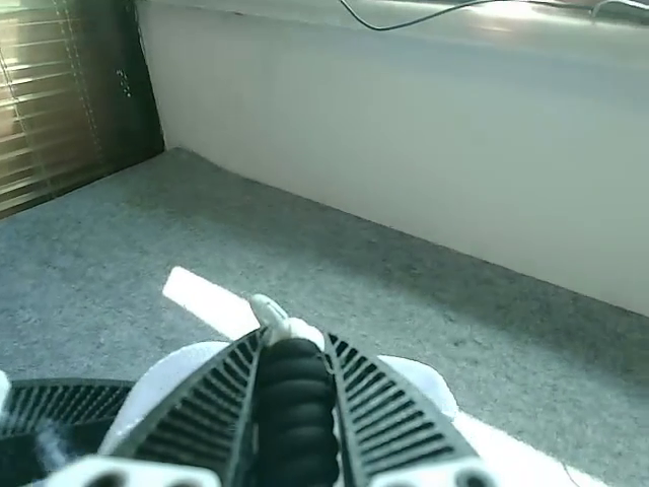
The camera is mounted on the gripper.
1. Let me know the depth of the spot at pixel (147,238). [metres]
about 0.635 metres
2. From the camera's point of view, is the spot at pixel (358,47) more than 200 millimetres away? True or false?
true
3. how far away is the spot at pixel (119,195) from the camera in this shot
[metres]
about 0.755 metres
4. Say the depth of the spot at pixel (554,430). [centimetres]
about 37.2 centimetres
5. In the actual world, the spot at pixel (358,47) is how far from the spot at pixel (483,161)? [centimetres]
about 21.8 centimetres
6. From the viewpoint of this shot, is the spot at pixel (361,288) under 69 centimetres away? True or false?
true
